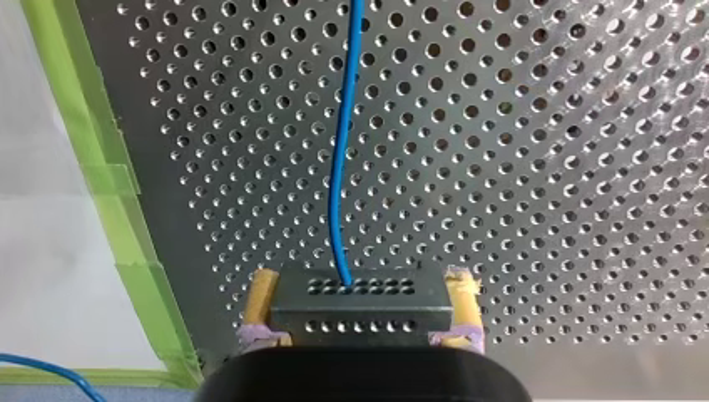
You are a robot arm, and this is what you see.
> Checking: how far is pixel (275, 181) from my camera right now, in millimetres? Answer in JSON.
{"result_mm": 366}
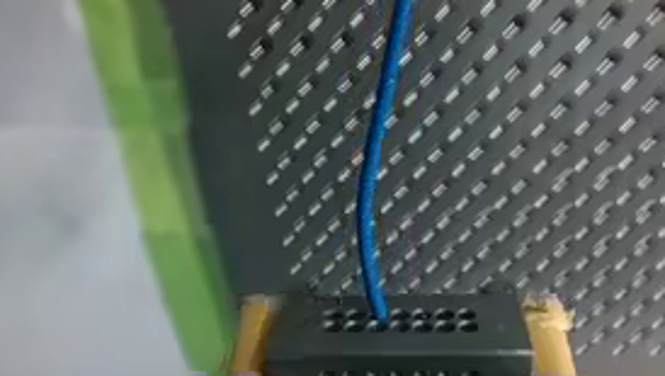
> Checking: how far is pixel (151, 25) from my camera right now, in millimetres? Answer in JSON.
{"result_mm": 363}
